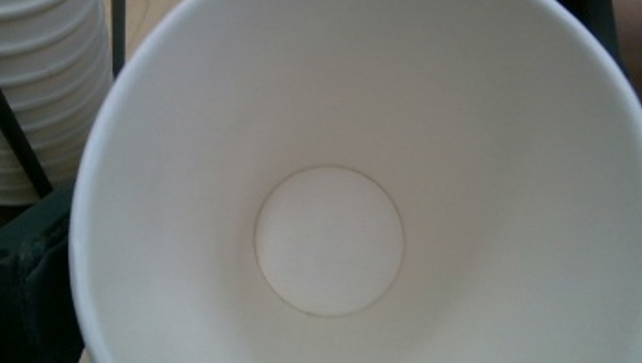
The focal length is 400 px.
**Tell me: the surface at (98,87) or the surface at (35,54), which is nearer the camera?**
Pretty sure it's the surface at (35,54).

**Of the surface at (35,194) and the surface at (26,142), which one is farther from the camera?**
The surface at (35,194), it's more distant.

**Is the surface at (32,135) nearer to the camera than the surface at (19,74), or the other way round?**
Pretty sure it's the surface at (19,74).

**Would the surface at (72,45) be more than 7 centimetres from the camera in this shot?**
yes

**Distance between the surface at (26,142) and the surface at (35,194) please
Answer in cm.**
Approximately 4.3 centimetres.

**Estimate the true distance between the surface at (32,135) and the surface at (98,87). Answer in cm.**
I'd say 3.5 centimetres.

